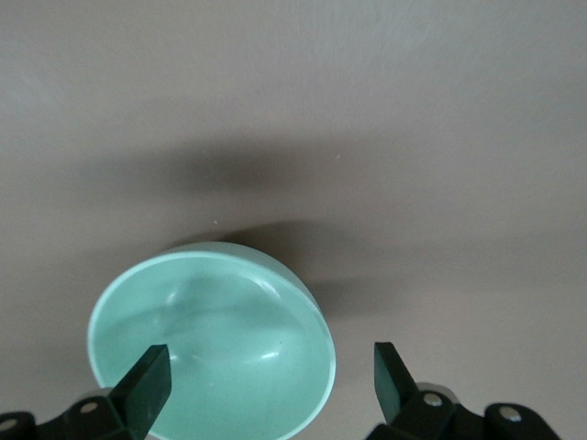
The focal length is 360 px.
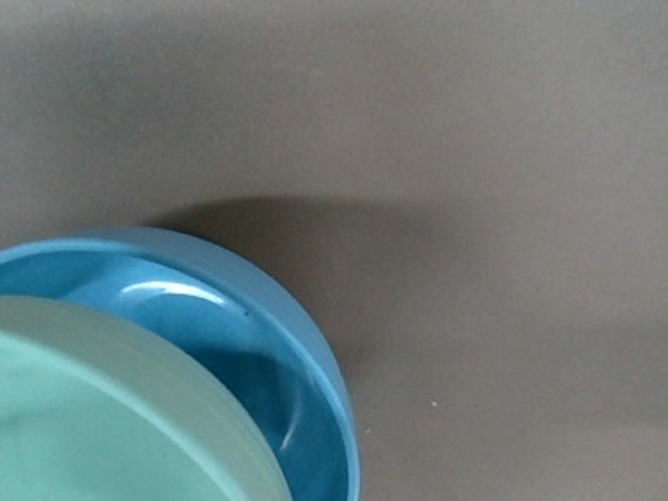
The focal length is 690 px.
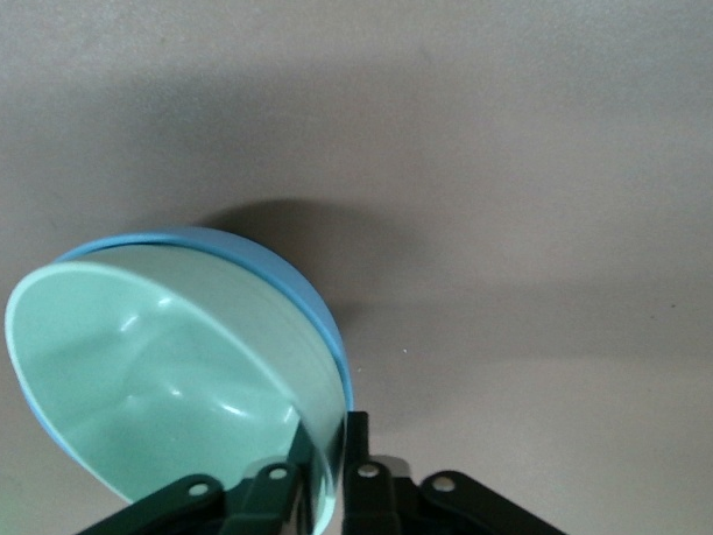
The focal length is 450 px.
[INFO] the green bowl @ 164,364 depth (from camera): 19.5 cm.
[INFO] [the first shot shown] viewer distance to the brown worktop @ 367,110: 19.5 cm.
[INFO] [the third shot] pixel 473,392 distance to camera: 22.3 cm.
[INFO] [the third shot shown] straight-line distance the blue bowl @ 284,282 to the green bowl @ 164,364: 8.1 cm.
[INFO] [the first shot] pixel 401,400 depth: 11.3 cm.
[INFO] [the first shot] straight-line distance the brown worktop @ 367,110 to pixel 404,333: 14.9 cm.
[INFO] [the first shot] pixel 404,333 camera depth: 24.1 cm.
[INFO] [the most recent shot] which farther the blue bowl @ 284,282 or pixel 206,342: Pixel 206,342.
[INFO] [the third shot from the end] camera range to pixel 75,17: 18.4 cm.
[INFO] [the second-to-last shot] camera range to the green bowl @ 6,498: 18.3 cm.
